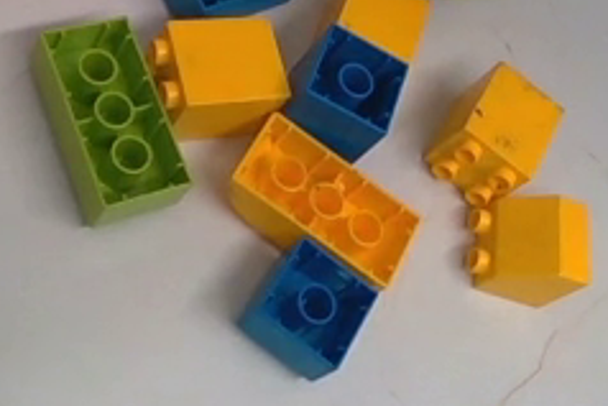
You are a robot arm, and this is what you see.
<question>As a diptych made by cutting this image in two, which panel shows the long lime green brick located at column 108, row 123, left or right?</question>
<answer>Left</answer>
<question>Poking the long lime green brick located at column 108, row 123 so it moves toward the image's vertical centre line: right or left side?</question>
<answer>Left</answer>
